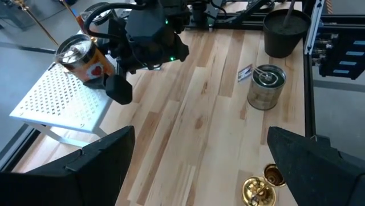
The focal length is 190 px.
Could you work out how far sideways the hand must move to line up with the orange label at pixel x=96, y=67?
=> 18.6 centimeters to the left, more or less.
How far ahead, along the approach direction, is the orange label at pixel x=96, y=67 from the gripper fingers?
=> 27.1 centimeters along the approach axis.
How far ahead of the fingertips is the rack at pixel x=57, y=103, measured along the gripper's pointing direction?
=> About 28.6 centimeters.
